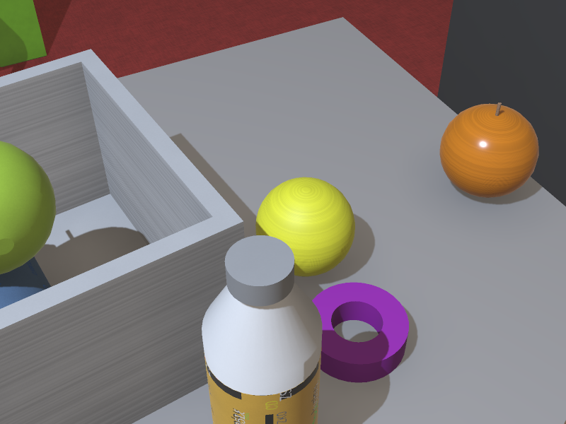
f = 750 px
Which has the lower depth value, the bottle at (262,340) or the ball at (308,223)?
The bottle.
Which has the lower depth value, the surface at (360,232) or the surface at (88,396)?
The surface at (88,396).
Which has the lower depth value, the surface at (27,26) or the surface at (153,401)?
The surface at (153,401).
